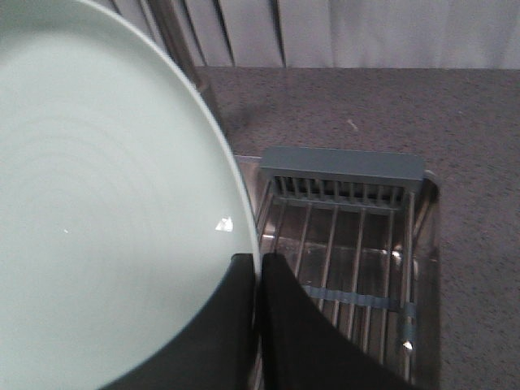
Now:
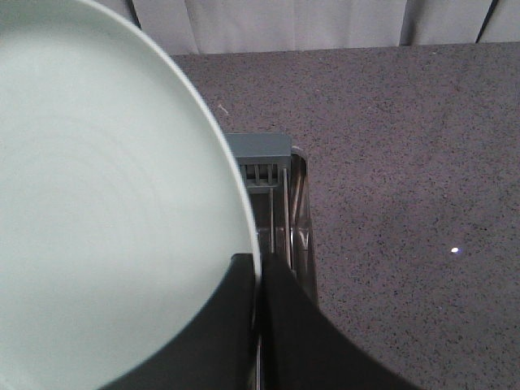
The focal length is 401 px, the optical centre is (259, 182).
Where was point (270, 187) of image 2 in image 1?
[391, 209]
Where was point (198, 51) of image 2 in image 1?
[333, 64]
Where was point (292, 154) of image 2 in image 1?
[424, 179]
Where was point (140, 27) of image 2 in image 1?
[281, 39]
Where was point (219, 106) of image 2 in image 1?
[348, 121]
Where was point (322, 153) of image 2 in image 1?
[459, 181]
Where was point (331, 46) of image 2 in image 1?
[480, 66]
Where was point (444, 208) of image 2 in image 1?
out of view
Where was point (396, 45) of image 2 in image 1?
out of view
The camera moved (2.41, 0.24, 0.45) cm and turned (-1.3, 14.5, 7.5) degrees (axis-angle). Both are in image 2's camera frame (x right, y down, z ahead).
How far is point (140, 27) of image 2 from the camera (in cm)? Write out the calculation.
Match in image 1: (281, 39)
Lens distortion: small
With the camera's turn undone = (281, 39) rotated by (1.3, -14.5, -7.5) degrees = (158, 30)
Disparity in x = 158 - 140 = 18 px
Pixels from centre = 158 - 259 = -101 px
Depth = (focal length * move right - pixels from centre * move ahead) / disparity = (401 * 2.41 - (-101) * 0.45) / 18 = (966.41 - (-45.45)) / 18 = 1011.86 / 18 = 56.2 cm
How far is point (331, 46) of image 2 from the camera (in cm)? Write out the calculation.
Match in image 1: (480, 66)
Lens distortion: small
With the camera's turn undone = (480, 66) rotated by (1.3, -14.5, -7.5) degrees = (347, 48)
Disparity in x = 347 - 331 = 16 px
Pixels from centre = 347 - 259 = 88 px
Depth = (focal length * move right - pixels from centre * move ahead) / disparity = (401 * 2.41 - 88 * 0.45) / 16 = (966.41 - 39.6) / 16 = 926.81 / 16 = 57.9 cm
